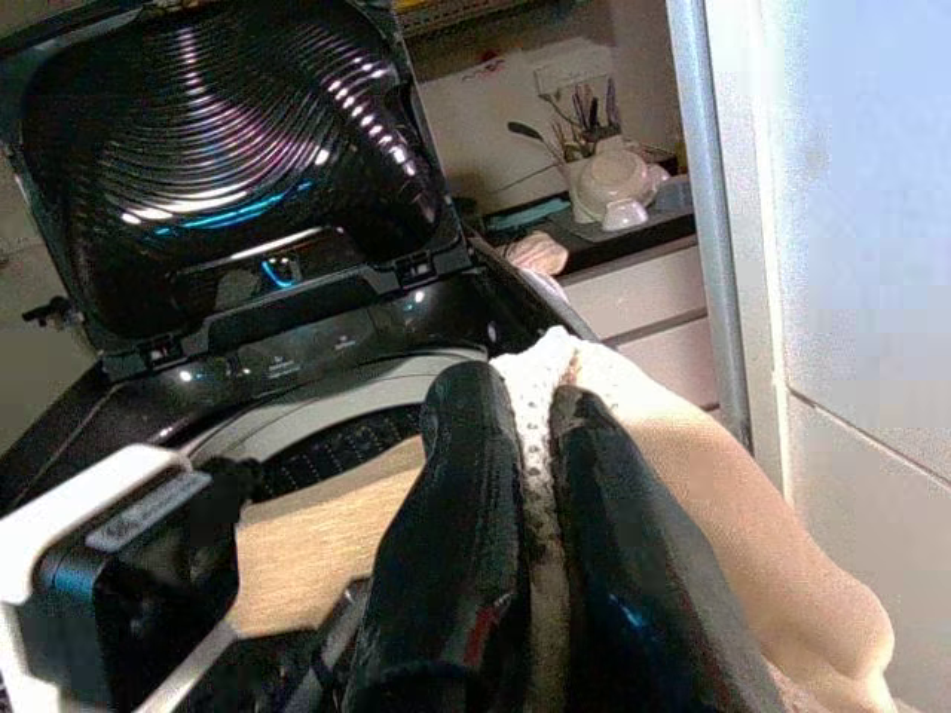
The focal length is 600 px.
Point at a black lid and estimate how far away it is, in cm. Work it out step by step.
Pixel: (223, 156)
Opposite edges: (34, 212), (411, 95)
Span in the image = √((411 - 34)² + (212 - 95)²) = 395 px
Actual span ≈ 46.6 cm
Distance = focal length × actual span / span in the image = 600 × 46.6 / 395 = 70.8 cm
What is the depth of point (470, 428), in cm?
7.5
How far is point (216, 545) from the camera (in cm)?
14.3
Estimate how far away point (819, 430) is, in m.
0.349
